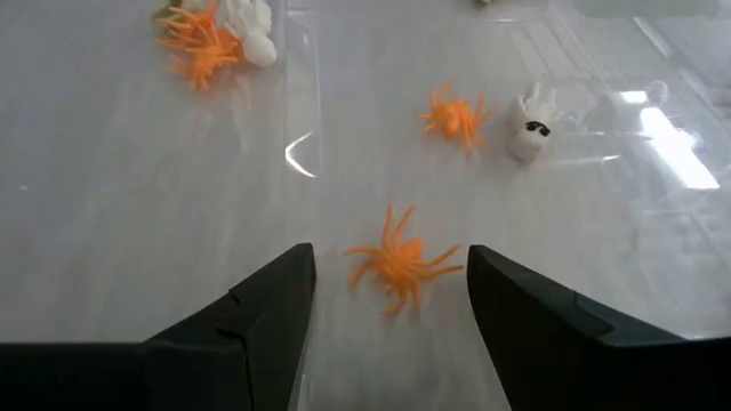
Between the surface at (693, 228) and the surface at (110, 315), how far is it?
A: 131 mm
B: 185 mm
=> B
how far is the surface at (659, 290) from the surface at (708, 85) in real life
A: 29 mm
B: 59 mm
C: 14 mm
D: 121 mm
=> D
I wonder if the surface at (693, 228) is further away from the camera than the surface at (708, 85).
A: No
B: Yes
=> A
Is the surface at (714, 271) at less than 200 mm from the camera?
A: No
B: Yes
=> B
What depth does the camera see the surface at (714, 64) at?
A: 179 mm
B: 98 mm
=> A
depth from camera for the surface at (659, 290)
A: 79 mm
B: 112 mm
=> B
